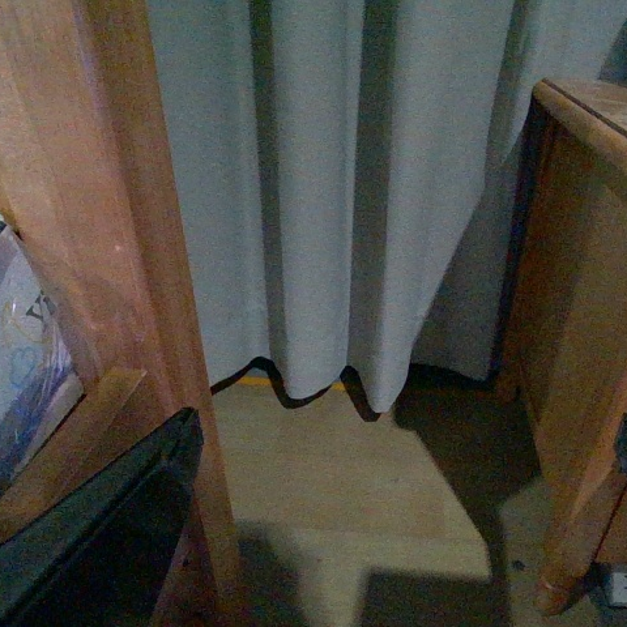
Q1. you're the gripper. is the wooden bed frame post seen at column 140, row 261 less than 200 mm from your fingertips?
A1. no

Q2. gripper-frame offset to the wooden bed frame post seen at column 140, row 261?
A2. 133 mm left, 49 mm down and 194 mm forward

